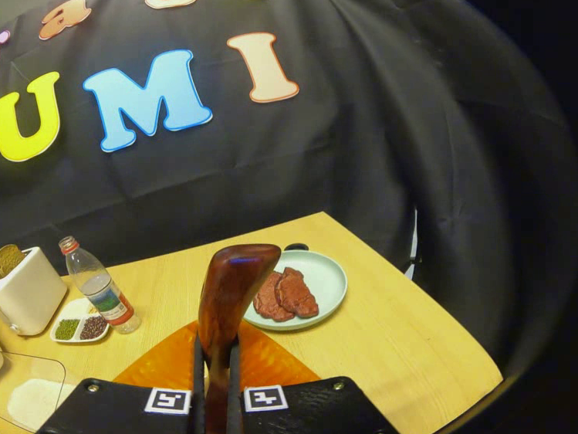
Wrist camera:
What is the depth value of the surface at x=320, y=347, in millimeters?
Approx. 306 millimeters
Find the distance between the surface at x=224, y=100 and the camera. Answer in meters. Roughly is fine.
Approx. 0.62 meters
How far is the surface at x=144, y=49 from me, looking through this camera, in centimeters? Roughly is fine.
Approx. 49 centimeters
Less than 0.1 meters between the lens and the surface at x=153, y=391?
Yes
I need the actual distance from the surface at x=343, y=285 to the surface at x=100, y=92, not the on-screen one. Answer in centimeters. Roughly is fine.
Approx. 83 centimeters
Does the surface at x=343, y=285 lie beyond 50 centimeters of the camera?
No
